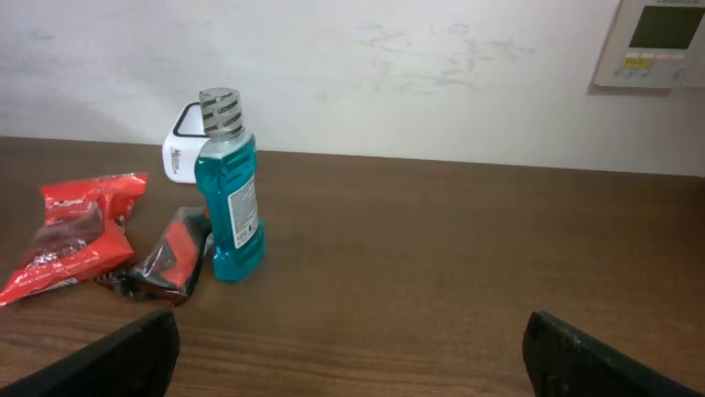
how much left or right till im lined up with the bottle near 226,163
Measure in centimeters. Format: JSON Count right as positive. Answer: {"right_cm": -10.0}
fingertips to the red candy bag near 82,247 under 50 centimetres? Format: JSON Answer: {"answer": true}
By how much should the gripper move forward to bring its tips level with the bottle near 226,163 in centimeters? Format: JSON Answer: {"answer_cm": 19.9}
